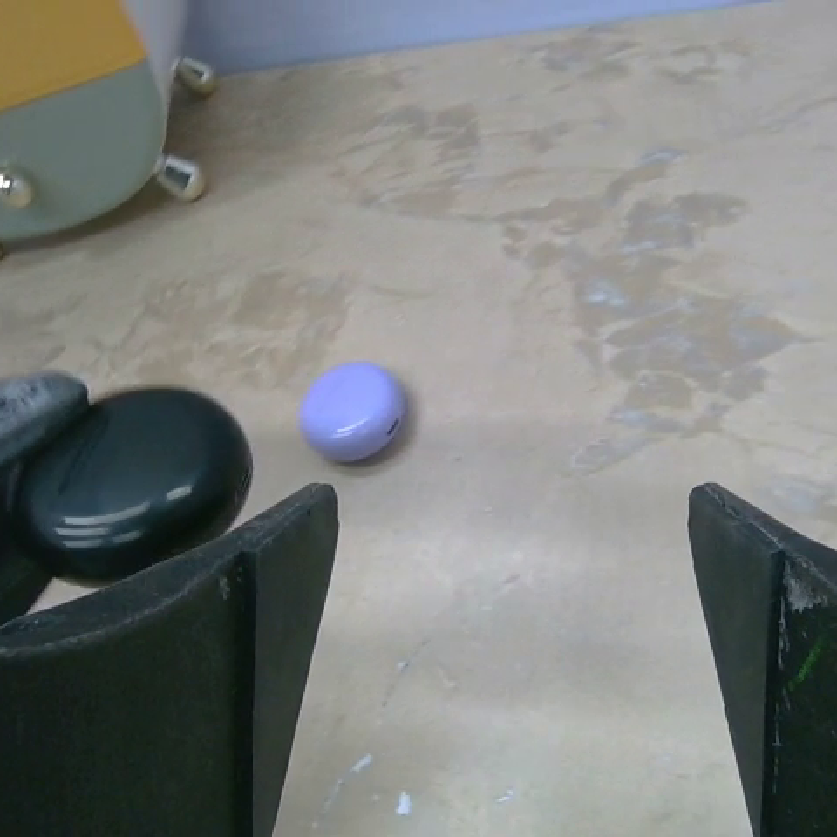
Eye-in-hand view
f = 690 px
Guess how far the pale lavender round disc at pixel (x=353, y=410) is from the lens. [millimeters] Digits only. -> 309
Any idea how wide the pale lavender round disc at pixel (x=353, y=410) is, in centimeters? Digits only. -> 4.7
